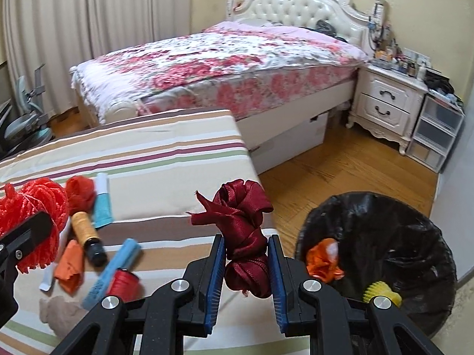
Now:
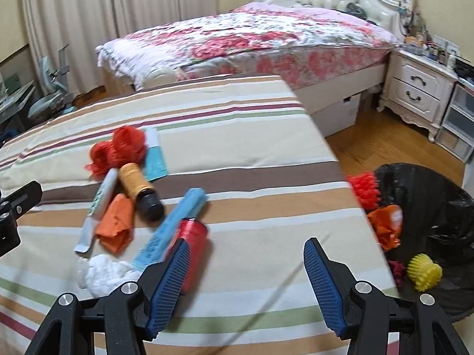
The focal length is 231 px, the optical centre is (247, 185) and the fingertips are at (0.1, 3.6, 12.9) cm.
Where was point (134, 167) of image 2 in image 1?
[84, 216]
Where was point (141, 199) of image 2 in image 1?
[88, 247]
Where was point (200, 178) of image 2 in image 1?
[138, 226]
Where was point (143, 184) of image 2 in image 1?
[89, 234]
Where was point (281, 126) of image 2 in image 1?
[218, 170]
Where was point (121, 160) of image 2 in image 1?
[72, 208]
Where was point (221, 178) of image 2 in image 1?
[156, 227]
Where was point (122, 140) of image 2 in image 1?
[72, 190]
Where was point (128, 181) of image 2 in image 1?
[78, 230]
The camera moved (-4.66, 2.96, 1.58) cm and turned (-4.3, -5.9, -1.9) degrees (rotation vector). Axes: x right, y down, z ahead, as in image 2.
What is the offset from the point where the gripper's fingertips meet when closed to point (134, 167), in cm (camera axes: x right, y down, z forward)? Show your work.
Same point in image 1: (84, 216)
Lens distortion: too large to triangulate
Depth ≈ 20.6 cm
Right of the camera ≈ -11.0 cm
Down from the camera ≈ -1.7 cm
From the fingertips = (right, down, depth) − fingertips = (-11.0, -1.7, 20.6) − (0.1, 3.6, 12.9) = (-11.1, -5.3, 7.7) cm
Between the fingers? no
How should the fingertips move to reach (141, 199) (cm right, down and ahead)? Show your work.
Same point in image 1: (88, 247)
Lens distortion: too large to triangulate
Depth ≈ 18.1 cm
Right of the camera ≈ -9.0 cm
Down from the camera ≈ 1.2 cm
From the fingertips = (right, down, depth) − fingertips = (-9.0, 1.2, 18.1) − (0.1, 3.6, 12.9) = (-9.1, -2.4, 5.2) cm
Between the fingers? no
